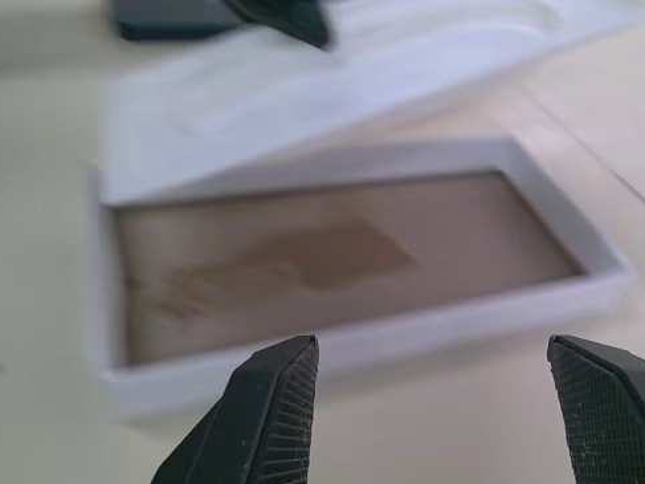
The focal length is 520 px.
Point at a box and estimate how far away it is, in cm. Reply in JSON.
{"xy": [196, 259], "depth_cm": 20.7}
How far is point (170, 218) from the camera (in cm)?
21.8
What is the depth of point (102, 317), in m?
0.17
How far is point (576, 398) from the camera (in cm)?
9.0
